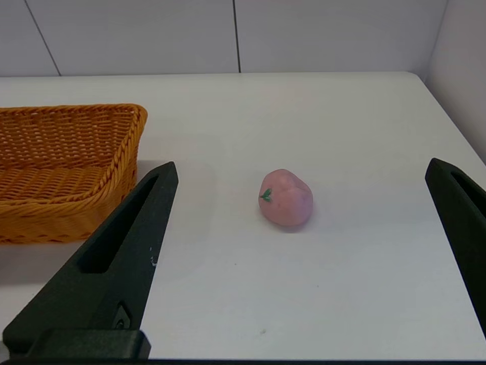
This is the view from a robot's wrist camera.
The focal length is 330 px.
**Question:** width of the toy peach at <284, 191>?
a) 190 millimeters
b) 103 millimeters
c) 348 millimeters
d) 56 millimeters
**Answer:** d

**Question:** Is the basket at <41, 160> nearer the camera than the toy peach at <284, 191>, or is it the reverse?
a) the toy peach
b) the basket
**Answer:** a

